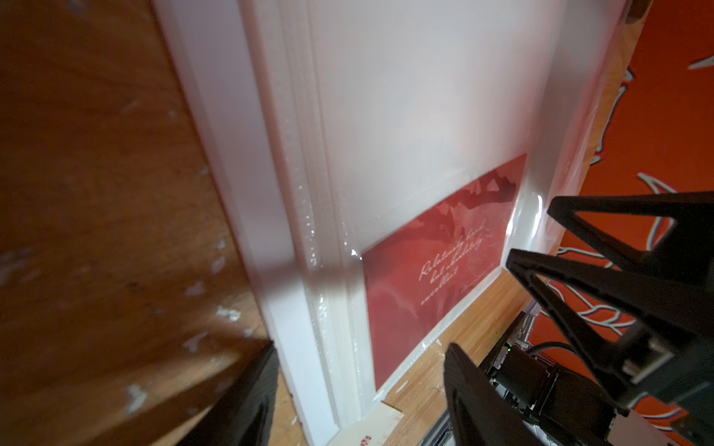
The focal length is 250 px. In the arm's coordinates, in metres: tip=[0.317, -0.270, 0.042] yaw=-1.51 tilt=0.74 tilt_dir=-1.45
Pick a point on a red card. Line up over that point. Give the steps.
Red card: pixel (425, 267)
Spot straight below the gripper: (332, 328)
Offset right in the picture ~ 0.056 m
Offset up in the picture ~ 0.008 m
Picture right, in the arm's axes = (cos(yaw), sin(yaw)) = (cos(-1.51), sin(-1.51)) = (0.061, -0.998)
Picture up, in the arm's axes = (-sin(yaw), cos(yaw)) = (0.998, 0.061)
Move = offset right * picture right + offset up * picture up = 0.056 * (0.061, -0.998) + 0.008 * (0.998, 0.061) = (0.011, -0.055) m
Goal = tip + move = (0.317, -0.270) + (0.011, -0.055) = (0.328, -0.325) m
Distance to move = sqrt(0.011**2 + (-0.055)**2) = 0.056 m
Lined up already (within 0.02 m)? 0.056 >= 0.02, so no
